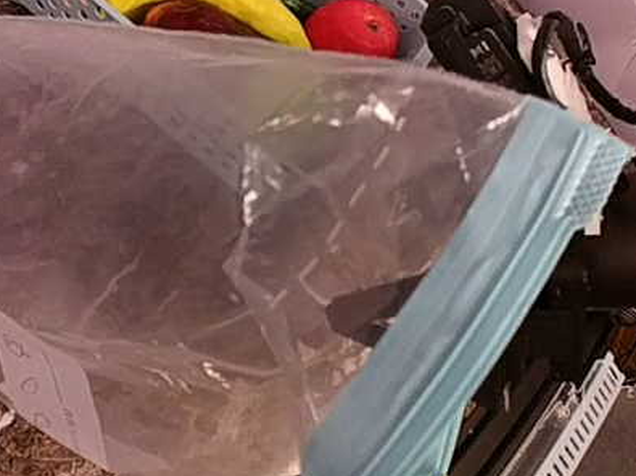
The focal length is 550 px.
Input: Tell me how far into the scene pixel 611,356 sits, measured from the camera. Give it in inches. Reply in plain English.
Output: From the viewpoint of this photo, pixel 611,356 is 19.7 in away.
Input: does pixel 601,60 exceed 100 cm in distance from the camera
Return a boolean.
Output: false
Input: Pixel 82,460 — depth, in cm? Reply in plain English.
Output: Pixel 82,460 sits 28.3 cm from the camera.
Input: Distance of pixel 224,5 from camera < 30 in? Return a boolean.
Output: true
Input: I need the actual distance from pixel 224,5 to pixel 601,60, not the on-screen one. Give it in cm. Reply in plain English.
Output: distance from pixel 224,5 to pixel 601,60 is roughly 55.7 cm
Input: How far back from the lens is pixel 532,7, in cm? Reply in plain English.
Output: The depth of pixel 532,7 is 69.7 cm.
